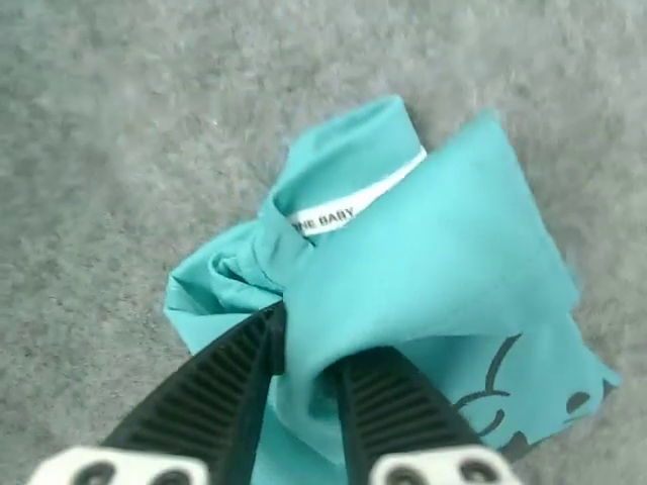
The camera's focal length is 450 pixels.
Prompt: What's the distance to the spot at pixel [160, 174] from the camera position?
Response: 16.7 centimetres

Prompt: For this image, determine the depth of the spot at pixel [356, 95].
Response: 16.9 centimetres

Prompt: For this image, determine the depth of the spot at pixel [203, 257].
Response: 15.7 centimetres

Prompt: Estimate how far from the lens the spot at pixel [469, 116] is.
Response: 17.6 centimetres

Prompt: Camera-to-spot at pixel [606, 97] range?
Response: 18.0 centimetres

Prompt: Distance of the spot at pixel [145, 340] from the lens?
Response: 17.9 centimetres

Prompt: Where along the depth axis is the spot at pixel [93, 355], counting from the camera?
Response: 17.8 centimetres

